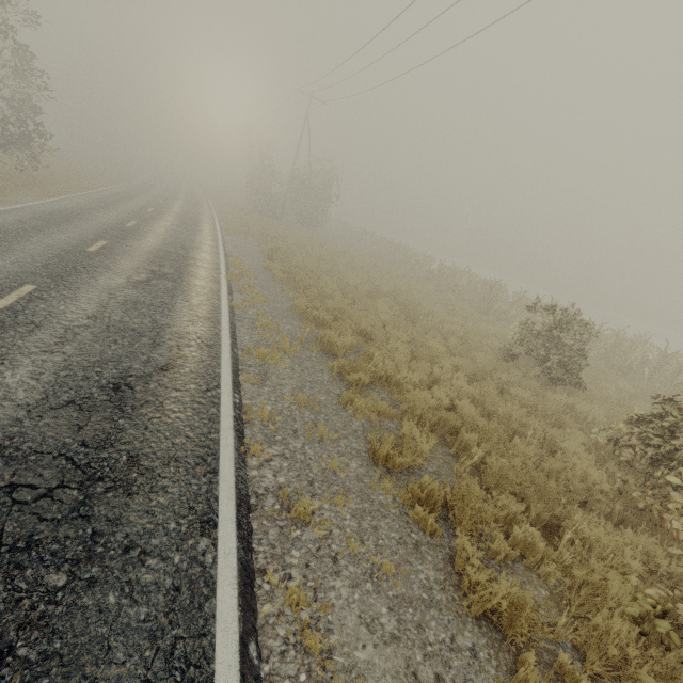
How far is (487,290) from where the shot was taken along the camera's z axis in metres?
17.5

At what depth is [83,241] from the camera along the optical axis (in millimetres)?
10352

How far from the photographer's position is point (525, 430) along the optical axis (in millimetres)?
6863

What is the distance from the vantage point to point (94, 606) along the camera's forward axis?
8.00 feet

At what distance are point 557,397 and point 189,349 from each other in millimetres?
8292

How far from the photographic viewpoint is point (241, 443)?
451 cm

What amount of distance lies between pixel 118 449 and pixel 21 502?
2.88 feet

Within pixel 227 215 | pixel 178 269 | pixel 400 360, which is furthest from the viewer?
pixel 227 215

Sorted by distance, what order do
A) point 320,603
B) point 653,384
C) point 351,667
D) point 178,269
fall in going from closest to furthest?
point 351,667 → point 320,603 → point 178,269 → point 653,384

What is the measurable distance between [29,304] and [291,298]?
6786 mm

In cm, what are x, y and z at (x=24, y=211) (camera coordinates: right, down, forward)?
(-1129, -461, 1215)

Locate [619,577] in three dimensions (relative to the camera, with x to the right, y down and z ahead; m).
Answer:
(2.87, 2.44, 3.52)

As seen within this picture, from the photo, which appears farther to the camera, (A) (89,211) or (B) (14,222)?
(A) (89,211)

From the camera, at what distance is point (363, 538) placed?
3770mm

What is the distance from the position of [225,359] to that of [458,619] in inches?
198

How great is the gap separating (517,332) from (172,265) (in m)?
10.7

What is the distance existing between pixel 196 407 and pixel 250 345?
2731mm

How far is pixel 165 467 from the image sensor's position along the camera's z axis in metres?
3.70

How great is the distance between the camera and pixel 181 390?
5035 millimetres

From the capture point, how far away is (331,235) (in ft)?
113

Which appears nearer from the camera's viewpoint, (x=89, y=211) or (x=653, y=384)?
(x=653, y=384)

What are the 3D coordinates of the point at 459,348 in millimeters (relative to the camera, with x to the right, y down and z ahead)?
(3480, 205, 10078)

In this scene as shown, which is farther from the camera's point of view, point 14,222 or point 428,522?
point 14,222
